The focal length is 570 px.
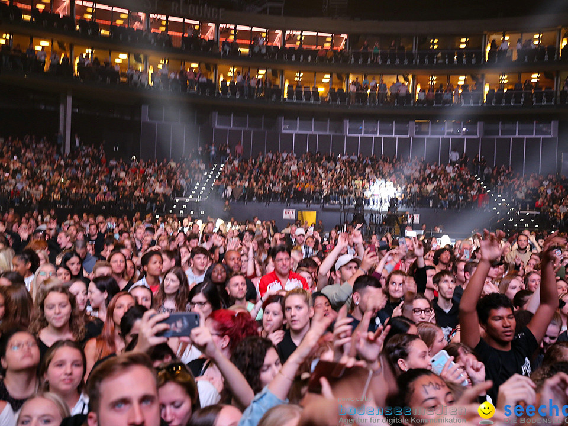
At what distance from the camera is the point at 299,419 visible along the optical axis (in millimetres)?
2482

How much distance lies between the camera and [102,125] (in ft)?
106

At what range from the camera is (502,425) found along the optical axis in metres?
2.27

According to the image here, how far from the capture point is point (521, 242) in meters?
11.9

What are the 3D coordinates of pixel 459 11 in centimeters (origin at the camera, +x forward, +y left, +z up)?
(3516, -1085, 1246)

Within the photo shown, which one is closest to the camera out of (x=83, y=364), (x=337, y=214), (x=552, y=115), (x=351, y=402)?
(x=351, y=402)

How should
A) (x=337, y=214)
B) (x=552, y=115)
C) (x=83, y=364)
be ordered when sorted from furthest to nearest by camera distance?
(x=552, y=115) > (x=337, y=214) > (x=83, y=364)

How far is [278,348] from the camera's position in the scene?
4.69 metres

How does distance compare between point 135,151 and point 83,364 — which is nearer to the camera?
point 83,364

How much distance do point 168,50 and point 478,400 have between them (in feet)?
103

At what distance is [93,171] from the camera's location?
1041 inches

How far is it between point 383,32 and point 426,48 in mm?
2852

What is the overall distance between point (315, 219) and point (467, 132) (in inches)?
488

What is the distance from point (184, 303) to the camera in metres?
6.24

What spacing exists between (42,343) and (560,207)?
78.2ft

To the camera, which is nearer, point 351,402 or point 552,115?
point 351,402

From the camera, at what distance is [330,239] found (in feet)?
55.0

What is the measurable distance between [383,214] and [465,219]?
14.2 ft

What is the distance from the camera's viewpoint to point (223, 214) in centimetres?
2675

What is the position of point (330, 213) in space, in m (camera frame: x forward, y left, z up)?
(27.30, -2.22, -0.04)

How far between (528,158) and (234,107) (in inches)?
696

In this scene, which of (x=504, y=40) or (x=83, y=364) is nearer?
(x=83, y=364)

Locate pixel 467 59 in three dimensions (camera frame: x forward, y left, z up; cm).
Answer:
(3310, -1070, 894)
